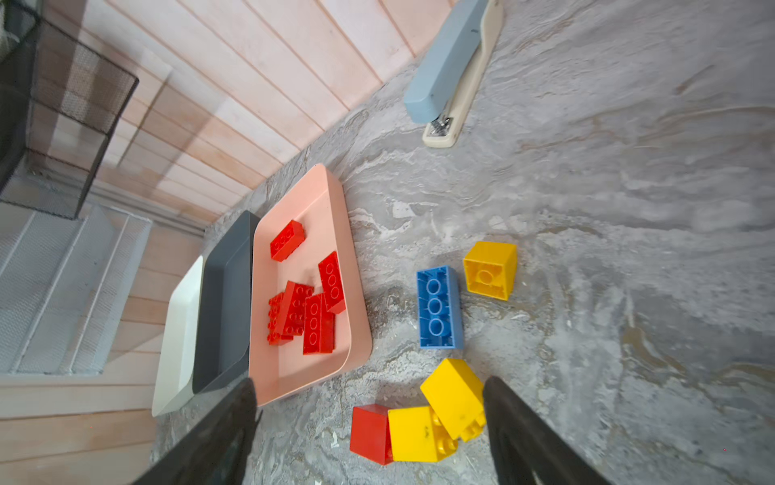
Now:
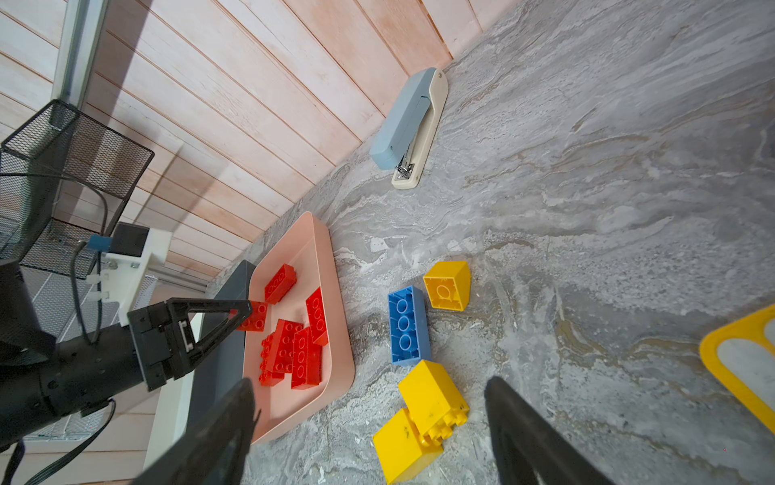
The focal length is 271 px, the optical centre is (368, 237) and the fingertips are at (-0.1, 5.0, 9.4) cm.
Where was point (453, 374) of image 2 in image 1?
[487, 365]
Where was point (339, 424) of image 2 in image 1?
[354, 394]
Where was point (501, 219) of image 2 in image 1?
[561, 198]
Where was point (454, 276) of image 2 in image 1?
[503, 263]
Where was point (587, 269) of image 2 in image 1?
[673, 272]
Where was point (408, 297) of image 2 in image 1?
[441, 276]
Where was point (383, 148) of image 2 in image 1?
[421, 96]
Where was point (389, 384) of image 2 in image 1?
[411, 363]
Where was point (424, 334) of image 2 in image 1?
[457, 320]
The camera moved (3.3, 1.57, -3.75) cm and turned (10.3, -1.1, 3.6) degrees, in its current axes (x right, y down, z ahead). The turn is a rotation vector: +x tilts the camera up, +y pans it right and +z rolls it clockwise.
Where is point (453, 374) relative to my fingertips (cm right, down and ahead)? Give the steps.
Match in image 1: (487, 365)
Lens distortion: small
Corrected for the turn = (487, 365) rotated by (-10.3, 1.1, -3.6) degrees = (517, 423)
Parallax in x = 517 - 453 = 64 px
Pixels from centre = 517 - 368 = 149 px
Depth = (focal length * move right - pixels from centre * move ahead) / parallax = (271 * 3.3 - 149 * (-3.75)) / 64 = (894.3 - (-558.75)) / 64 = 1453.05 / 64 = 22.7 cm
Right of the camera: about 7.1 cm
Down from the camera: about 10.7 cm
From the fingertips = (right, down, depth) - fingertips = (7.1, 10.7, 22.7) - (-0.1, 5.0, 9.4) = (7.2, 5.7, 13.3) cm
If I closed now, would that point be between the fingertips? no
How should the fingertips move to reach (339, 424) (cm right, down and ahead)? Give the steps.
Match in image 1: (354, 394)
Lens distortion: small
Corrected for the turn = (354, 394) rotated by (-10.3, 1.1, -3.6) degrees = (371, 468)
Parallax in y = 468 - 424 = 44 px
Pixels from centre = 468 - 237 = 231 px
Depth = (focal length * move down - pixels from centre * move ahead) / parallax = (271 * 1.57 - 231 * (-3.75)) / 44 = (425.47 - (-866.25)) / 44 = 1291.72 / 44 = 29.4 cm
Right of the camera: about -3.1 cm
Down from the camera: about 19.0 cm
From the fingertips = (right, down, depth) - fingertips = (-3.1, 19.0, 29.4) - (-0.1, 5.0, 9.4) = (-3.0, 14.0, 20.0) cm
If I closed now, would that point be between the fingertips? no
